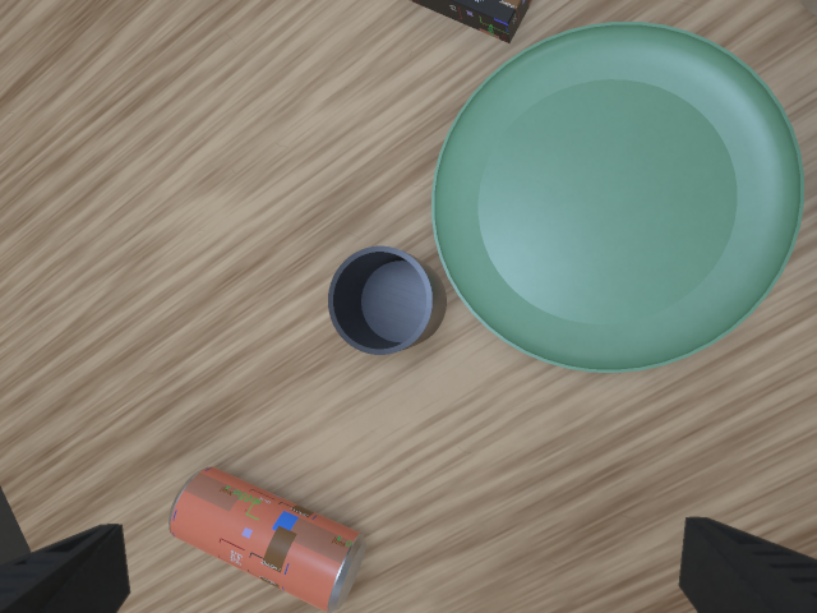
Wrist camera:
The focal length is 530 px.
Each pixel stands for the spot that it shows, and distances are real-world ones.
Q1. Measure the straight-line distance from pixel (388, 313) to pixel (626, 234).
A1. 16.9cm.

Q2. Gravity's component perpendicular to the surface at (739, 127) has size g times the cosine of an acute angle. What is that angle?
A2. 15 degrees.

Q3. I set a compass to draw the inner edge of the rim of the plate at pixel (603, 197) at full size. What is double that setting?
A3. 21.9cm.

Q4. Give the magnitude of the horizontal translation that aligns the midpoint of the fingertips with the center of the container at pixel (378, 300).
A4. 8.7cm.

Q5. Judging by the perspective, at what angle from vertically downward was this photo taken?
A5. 14 degrees.

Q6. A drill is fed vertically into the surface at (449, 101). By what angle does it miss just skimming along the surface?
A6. 90 degrees.

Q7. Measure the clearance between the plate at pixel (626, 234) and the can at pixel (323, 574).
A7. 16.8cm.

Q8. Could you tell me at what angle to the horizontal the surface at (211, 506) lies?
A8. 35 degrees.

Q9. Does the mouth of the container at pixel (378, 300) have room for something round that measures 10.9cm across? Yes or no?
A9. No.

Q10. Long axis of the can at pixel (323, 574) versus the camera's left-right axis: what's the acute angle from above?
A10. 18 degrees.

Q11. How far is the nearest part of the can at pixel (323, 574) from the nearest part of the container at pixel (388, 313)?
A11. 12.8cm.

